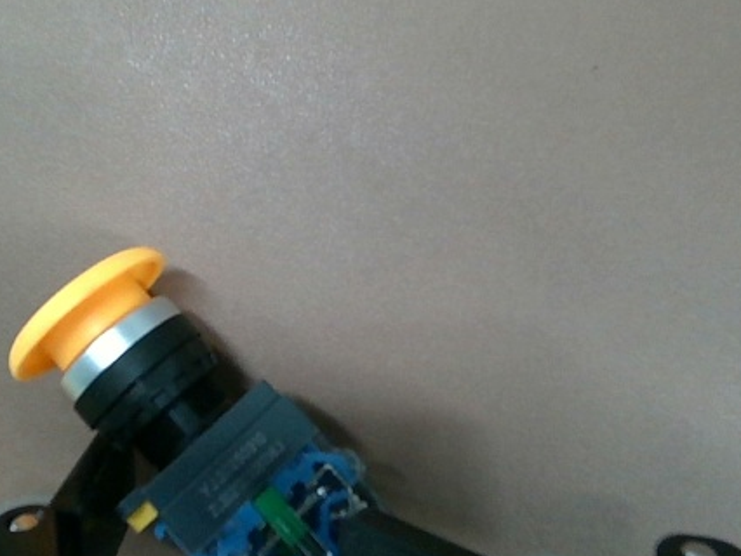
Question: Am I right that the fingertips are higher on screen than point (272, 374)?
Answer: no

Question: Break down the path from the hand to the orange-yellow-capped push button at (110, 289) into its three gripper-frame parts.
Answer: left by 2.9 cm / up by 4.7 cm / back by 1.7 cm

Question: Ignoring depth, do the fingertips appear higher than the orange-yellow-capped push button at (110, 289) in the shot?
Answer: no

